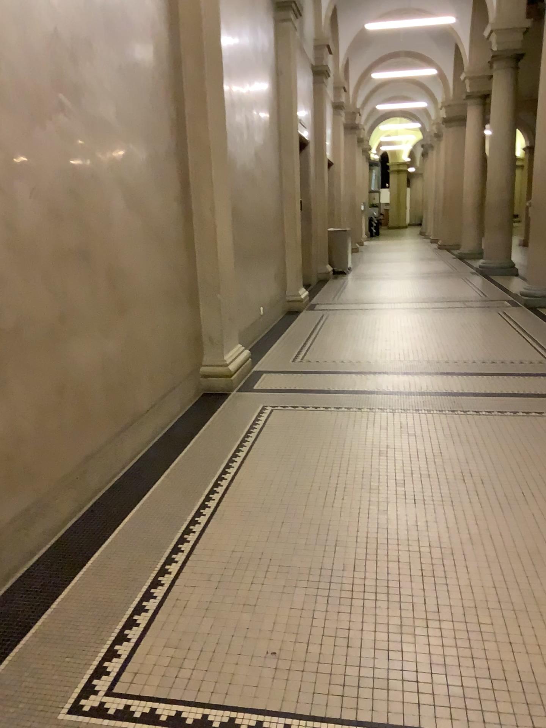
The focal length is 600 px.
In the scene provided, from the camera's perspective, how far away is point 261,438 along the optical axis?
13.0 feet

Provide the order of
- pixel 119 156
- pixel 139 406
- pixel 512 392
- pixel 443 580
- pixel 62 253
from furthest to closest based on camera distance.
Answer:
pixel 512 392 → pixel 139 406 → pixel 119 156 → pixel 62 253 → pixel 443 580

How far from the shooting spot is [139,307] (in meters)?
3.77

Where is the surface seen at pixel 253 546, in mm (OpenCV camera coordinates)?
(-82, 833, 2650)

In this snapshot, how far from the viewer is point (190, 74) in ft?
14.8

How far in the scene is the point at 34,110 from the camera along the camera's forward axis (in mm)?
2578

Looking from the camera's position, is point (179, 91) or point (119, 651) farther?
point (179, 91)

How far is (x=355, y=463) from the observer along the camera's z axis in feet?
11.4

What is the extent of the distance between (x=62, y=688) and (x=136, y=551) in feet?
2.54

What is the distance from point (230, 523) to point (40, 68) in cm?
221

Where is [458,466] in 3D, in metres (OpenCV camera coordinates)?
(1.04, 0.62, 3.37)

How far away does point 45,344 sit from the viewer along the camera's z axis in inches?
105

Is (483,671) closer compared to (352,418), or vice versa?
(483,671)

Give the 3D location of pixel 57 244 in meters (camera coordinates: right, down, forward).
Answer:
(-0.99, -0.51, 2.77)

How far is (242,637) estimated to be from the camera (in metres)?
2.07

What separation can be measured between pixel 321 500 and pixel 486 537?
80 cm

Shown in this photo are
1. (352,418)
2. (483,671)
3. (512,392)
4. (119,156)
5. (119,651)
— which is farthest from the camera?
(512,392)

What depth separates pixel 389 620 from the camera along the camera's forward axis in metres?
2.13

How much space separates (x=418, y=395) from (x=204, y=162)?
2.44 meters

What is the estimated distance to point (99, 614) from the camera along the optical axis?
2.21 metres

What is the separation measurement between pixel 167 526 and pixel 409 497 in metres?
1.20

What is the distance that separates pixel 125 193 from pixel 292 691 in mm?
2744

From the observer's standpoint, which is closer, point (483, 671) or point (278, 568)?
point (483, 671)
